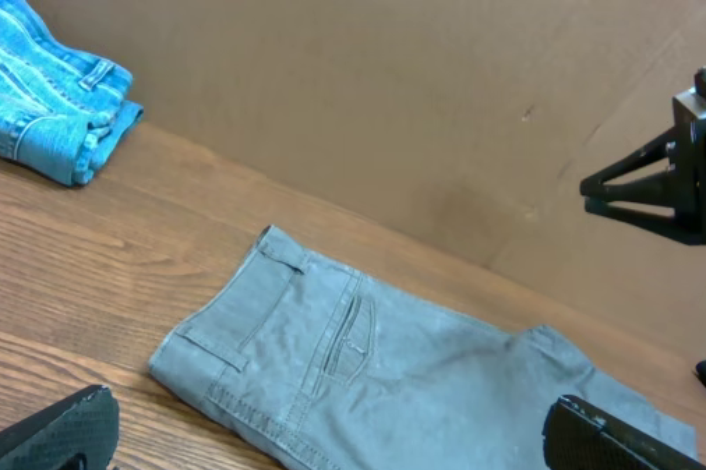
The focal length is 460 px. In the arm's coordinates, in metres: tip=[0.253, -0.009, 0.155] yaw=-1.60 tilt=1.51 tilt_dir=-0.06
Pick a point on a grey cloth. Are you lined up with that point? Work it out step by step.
Grey cloth: at (376, 388)
Going straight down, the gripper lands: below the picture
Offset right in the picture ≈ 0.111 m
Offset up in the picture ≈ 0.179 m
Picture right, in the arm's axes = (cos(yaw), sin(yaw)) = (cos(-1.60), sin(-1.60)) = (-0.029, -1.000)
Picture up, in the arm's axes = (-sin(yaw), cos(yaw)) = (1.000, -0.029)
Move = offset right · picture right + offset up · picture up = 0.111 · (-0.029, -1.000) + 0.179 · (1.000, -0.029) = (0.176, -0.116) m
Target = tip + move = (0.253, -0.009) + (0.176, -0.116) = (0.429, -0.125) m
Length of the move = √(0.176² + (-0.116)²) = 0.211 m
Lined up (within 0.02 m)? 0.211 ≥ 0.02, so no
